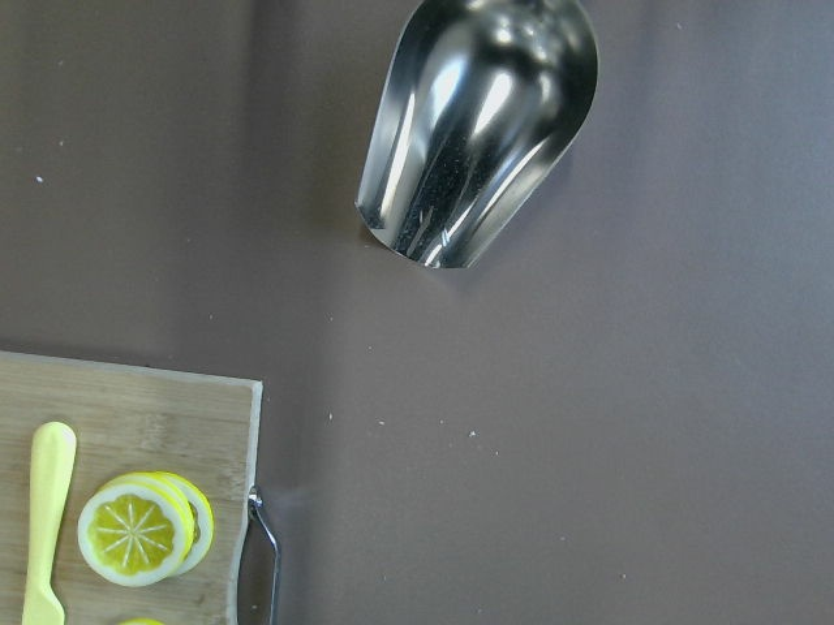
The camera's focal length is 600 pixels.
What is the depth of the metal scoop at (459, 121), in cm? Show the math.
True size ≈ 9.3 cm
Edges: (381, 99), (564, 151)
Apparent size = √((564 − 381)² + (151 − 99)²) = 190 px
Depth = focal length × true size / apparent size = 600 × 9.3 / 190 = 29.4 cm
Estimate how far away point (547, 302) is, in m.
0.335
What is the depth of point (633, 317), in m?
0.336
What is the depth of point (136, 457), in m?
0.327
